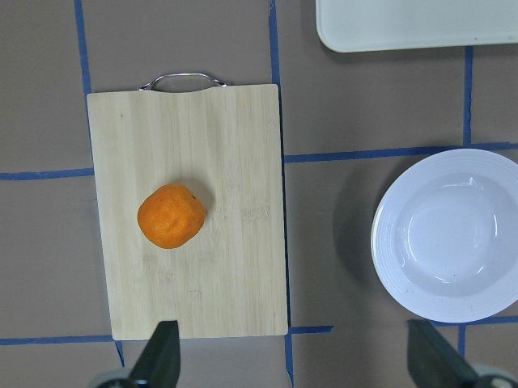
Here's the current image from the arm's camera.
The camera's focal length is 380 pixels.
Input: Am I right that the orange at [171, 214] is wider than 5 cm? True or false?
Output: true
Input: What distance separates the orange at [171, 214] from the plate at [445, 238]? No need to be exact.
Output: 36 cm
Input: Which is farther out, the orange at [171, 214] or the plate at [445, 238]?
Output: the plate
